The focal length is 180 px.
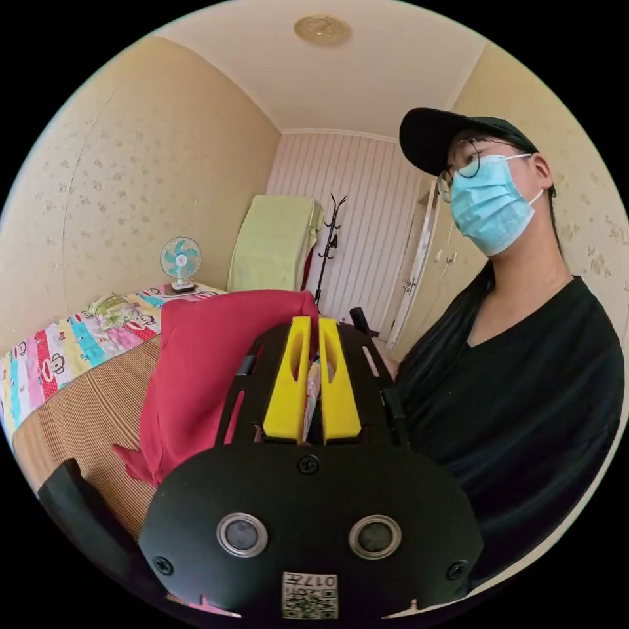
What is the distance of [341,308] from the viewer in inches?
111.72

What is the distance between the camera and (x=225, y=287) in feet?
8.650

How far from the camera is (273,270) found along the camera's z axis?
2542 mm

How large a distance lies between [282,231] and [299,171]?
115.9 cm

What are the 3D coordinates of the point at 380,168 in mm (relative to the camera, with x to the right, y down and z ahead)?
(917, -2231, 2074)

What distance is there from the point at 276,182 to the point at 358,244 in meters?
1.749

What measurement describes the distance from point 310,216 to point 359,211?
71.6 cm

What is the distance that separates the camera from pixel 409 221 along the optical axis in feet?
7.240

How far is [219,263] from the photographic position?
2.381 metres

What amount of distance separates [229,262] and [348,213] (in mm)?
1922

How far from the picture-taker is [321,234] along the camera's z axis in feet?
8.524

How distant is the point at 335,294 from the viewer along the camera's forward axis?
9.176 ft

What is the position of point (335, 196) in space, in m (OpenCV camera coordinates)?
(0.256, -1.845, 2.388)

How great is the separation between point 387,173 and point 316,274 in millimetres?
1887

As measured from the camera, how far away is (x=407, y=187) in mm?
2051

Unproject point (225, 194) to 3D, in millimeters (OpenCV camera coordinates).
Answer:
(-1261, -1729, 1991)

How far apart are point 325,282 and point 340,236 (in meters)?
0.726

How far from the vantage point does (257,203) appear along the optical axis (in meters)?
2.414
